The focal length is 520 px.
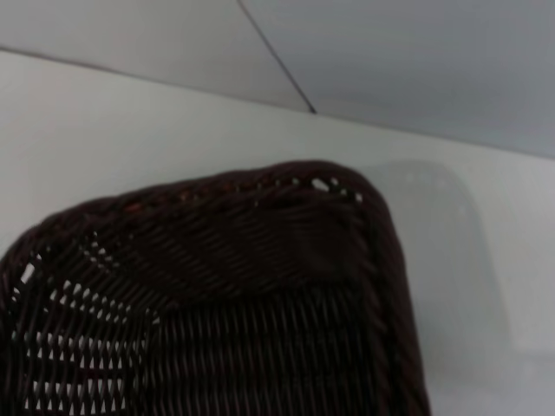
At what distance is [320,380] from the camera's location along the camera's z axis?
0.926ft

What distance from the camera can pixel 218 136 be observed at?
1.179 feet

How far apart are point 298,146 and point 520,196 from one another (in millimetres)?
133

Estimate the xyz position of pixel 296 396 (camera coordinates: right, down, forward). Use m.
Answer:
(0.007, 0.101, 0.284)

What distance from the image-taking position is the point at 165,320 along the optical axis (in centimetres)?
32.6

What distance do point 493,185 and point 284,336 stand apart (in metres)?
0.14

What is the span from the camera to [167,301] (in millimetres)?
323

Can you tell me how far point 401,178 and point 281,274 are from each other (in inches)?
3.52

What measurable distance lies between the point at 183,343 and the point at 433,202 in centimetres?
16.9

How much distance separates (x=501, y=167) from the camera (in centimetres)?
28.8

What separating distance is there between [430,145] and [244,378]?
0.17 meters

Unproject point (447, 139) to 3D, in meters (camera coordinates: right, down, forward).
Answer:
(0.094, -0.040, 0.304)

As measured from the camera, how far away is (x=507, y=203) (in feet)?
0.92

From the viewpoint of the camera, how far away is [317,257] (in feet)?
0.91

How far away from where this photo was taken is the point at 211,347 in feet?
1.02

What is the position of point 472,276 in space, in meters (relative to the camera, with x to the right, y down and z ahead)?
(0.099, 0.036, 0.277)

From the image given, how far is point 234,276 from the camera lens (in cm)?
29.8

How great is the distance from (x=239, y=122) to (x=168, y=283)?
120 millimetres
